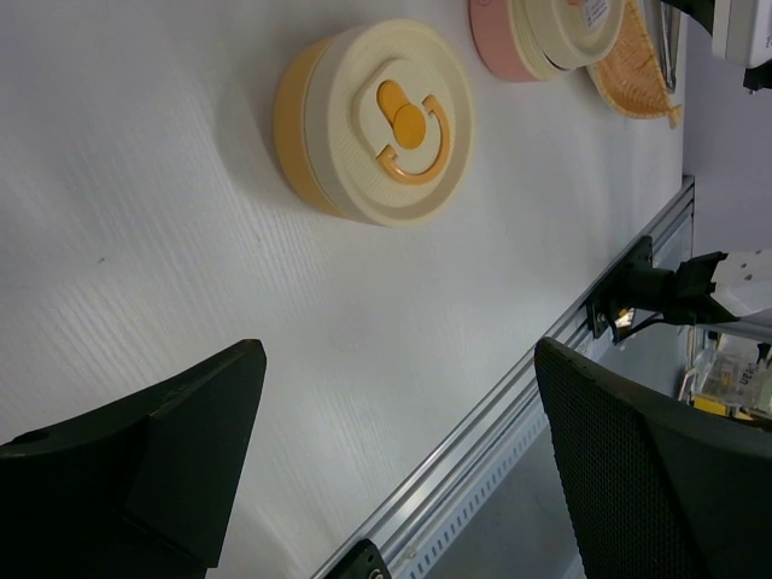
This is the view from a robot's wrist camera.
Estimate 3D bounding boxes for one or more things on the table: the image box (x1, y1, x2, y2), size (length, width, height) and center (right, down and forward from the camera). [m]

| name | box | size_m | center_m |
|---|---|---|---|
| yellow round lunch box | [274, 19, 474, 227] | [0.108, 0.108, 0.067] | [-0.010, -0.098, 0.292] |

